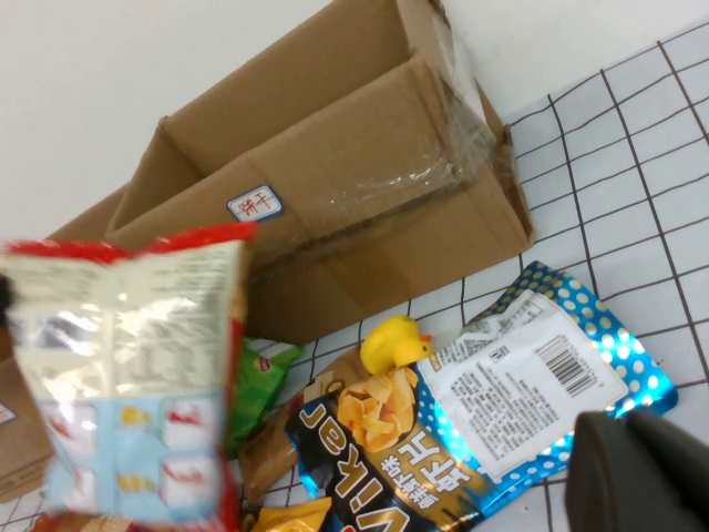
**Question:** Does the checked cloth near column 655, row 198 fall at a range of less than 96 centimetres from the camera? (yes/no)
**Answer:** Yes.

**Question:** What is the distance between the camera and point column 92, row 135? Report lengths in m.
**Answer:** Looks like 0.678 metres.

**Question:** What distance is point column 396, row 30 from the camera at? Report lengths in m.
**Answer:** Somewhere near 0.563 metres.

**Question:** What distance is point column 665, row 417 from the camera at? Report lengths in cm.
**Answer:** About 37.3 centimetres from the camera.

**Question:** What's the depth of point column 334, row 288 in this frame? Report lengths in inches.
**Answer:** The depth is 21.6 inches.

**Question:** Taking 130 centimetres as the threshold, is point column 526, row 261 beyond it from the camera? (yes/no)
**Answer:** No.

